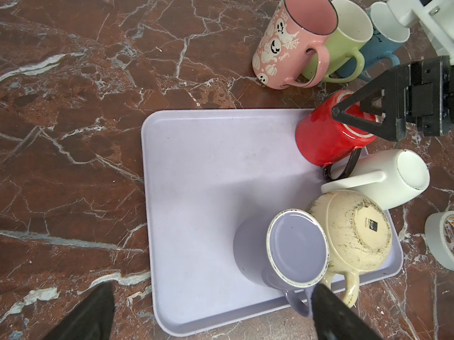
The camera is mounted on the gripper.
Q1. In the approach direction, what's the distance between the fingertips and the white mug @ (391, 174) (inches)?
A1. 7.3

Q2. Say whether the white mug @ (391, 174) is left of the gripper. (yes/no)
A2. no

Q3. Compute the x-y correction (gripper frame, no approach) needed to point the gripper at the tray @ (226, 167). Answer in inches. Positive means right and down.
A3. 0.8, 2.3

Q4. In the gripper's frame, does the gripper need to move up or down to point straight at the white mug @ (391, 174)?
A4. down

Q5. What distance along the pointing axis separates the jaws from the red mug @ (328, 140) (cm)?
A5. 24.8

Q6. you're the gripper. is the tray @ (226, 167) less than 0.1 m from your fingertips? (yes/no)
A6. no

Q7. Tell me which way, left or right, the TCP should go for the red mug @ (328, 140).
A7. right

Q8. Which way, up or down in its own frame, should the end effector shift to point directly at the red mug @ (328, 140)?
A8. down

